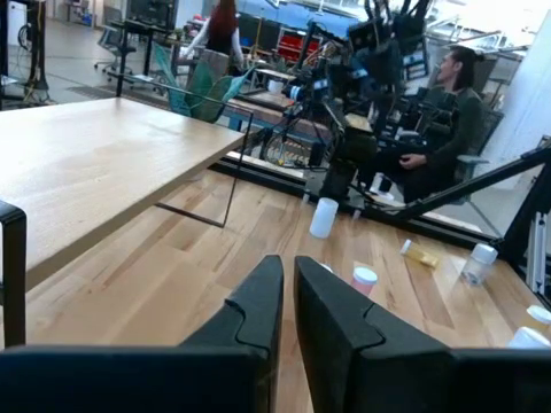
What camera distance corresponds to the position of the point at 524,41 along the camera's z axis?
3709mm

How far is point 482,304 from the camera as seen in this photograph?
0.56 m

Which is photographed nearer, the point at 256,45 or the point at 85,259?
the point at 85,259

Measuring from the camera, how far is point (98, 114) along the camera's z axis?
16.08 inches

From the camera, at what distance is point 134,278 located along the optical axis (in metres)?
0.40

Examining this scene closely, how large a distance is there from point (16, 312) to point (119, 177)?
0.14m

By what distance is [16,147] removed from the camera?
0.27 m

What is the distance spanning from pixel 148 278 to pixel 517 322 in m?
0.50

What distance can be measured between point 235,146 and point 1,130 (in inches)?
9.75

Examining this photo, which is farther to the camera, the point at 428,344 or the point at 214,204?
the point at 214,204

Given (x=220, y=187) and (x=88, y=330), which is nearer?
(x=88, y=330)

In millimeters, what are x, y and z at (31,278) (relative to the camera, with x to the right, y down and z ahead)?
(-110, 32, 161)

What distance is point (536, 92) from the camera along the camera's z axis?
152.21 inches

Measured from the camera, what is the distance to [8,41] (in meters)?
3.57

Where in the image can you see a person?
(459, 103)

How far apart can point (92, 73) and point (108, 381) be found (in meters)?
5.49

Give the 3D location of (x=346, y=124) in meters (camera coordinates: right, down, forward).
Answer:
(0.130, -0.152, 0.696)

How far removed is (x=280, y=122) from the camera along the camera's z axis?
5.766 ft
